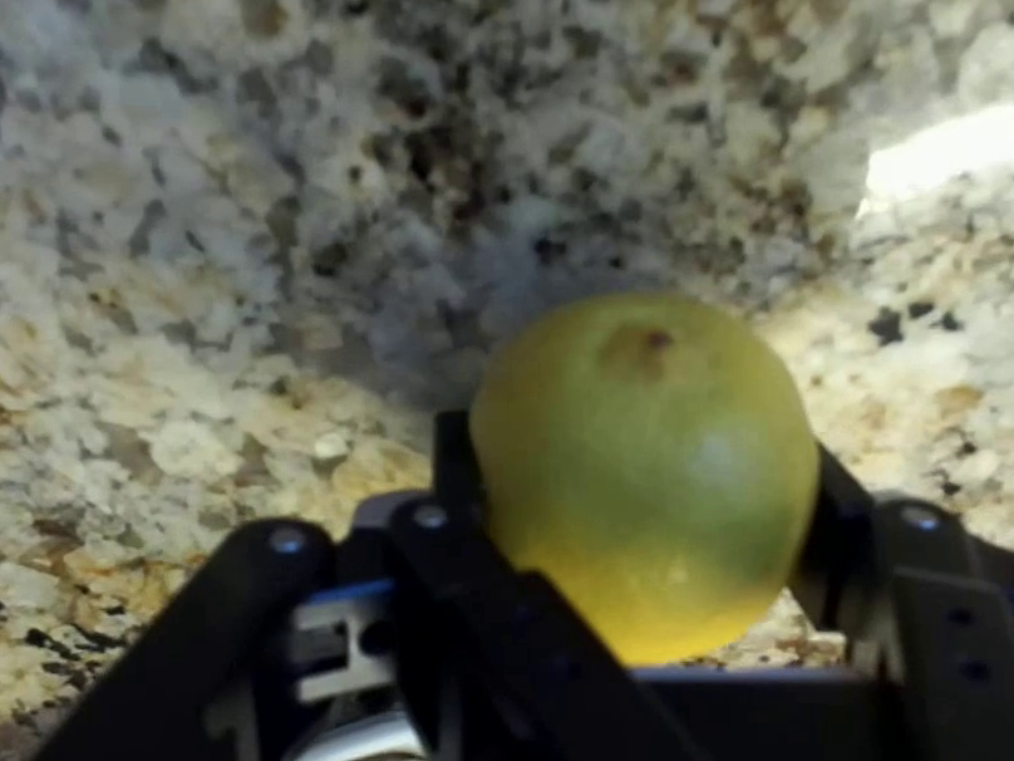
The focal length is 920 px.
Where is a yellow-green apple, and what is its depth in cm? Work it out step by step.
Location: (646, 480)
Endpoints: (513, 339), (787, 586)
Size in the image = √((787 − 513)² + (586 − 339)²) = 369 px
Actual size ≈ 5.5 cm
Distance from the camera = focal length × actual size ÷ size in the image = 920 × 5.5 ÷ 369 = 13.7 cm
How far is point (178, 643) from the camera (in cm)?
9.7
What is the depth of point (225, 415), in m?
0.18
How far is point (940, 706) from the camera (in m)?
0.08
